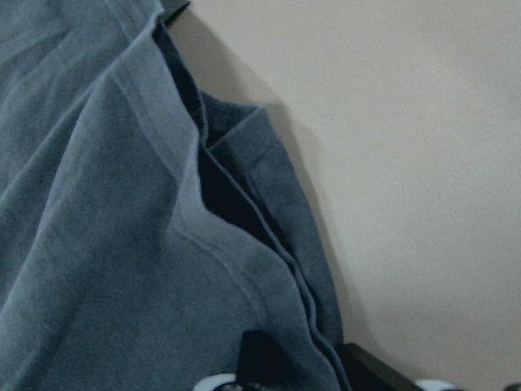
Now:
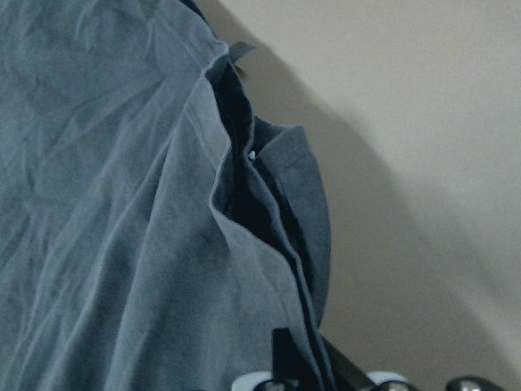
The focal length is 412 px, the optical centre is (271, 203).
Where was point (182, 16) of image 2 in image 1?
out of view
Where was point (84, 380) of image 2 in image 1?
out of view
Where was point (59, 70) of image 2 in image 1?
out of view
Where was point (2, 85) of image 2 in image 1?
out of view
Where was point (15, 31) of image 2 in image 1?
out of view
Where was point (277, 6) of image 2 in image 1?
out of view
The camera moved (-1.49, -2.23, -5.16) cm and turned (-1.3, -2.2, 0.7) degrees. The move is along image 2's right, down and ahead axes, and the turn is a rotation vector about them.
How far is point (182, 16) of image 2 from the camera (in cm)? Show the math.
Match in image 1: out of view, so can't triangulate
Depth ≈ 26.5 cm
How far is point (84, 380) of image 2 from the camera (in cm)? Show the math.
Match in image 1: out of view, so can't triangulate
Depth ≈ 19.6 cm
